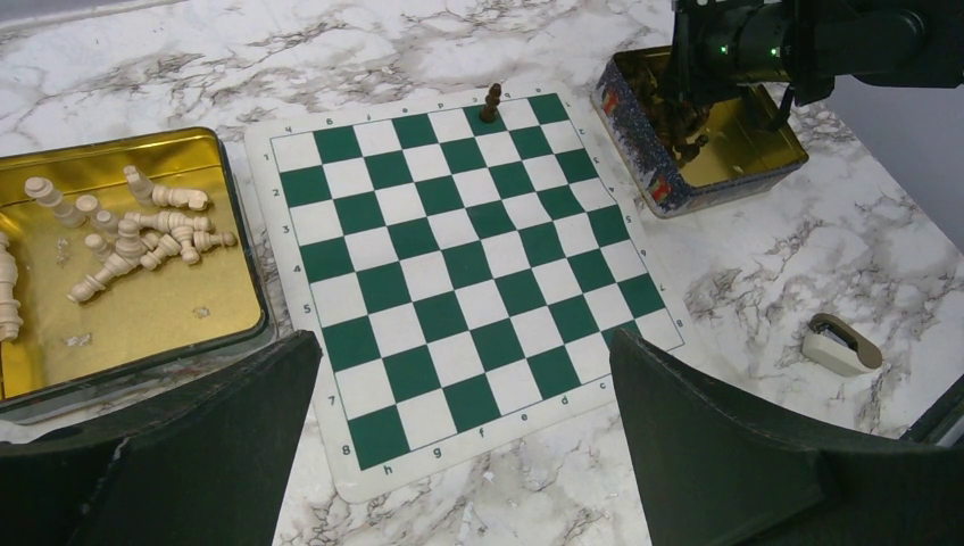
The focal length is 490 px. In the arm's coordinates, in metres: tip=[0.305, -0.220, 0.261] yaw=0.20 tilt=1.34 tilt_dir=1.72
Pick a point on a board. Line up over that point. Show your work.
Board: pixel (466, 266)
Where the gripper would land: (406, 448)
Offset right in the picture: about 0.042 m
Offset up in the picture: about 0.152 m
Picture right, in the arm's axes = (cos(yaw), sin(yaw)) = (cos(0.20), sin(0.20)) = (0.980, 0.199)
Picture up, in the arm's axes = (-sin(yaw), cos(yaw)) = (-0.199, 0.980)
Move = offset right * picture right + offset up * picture up = 0.042 * (0.980, 0.199) + 0.152 * (-0.199, 0.980) = (0.011, 0.157) m
Target = tip + move = (0.305, -0.220) + (0.011, 0.157) = (0.316, -0.063) m
Distance to move = sqrt(0.011^2 + 0.157^2) = 0.157 m
Lined up before the move (within 0.02 m)? 0.157 >= 0.02, so no
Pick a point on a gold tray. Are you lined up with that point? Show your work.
Gold tray: pixel (179, 309)
Where the gripper would land: (406, 448)
Offset right in the picture: about -0.175 m
Offset up in the picture: about 0.095 m
Picture right, in the arm's axes = (cos(yaw), sin(yaw)) = (cos(0.20), sin(0.20)) = (0.980, 0.199)
Picture up, in the arm's axes = (-sin(yaw), cos(yaw)) = (-0.199, 0.980)
Move = offset right * picture right + offset up * picture up = -0.175 * (0.980, 0.199) + 0.095 * (-0.199, 0.980) = (-0.190, 0.058) m
Target = tip + move = (0.305, -0.220) + (-0.190, 0.058) = (0.115, -0.162) m
Distance to move = sqrt((-0.190)^2 + 0.058^2) = 0.199 m
Lined up (within 0.02 m)? 0.199 >= 0.02, so no
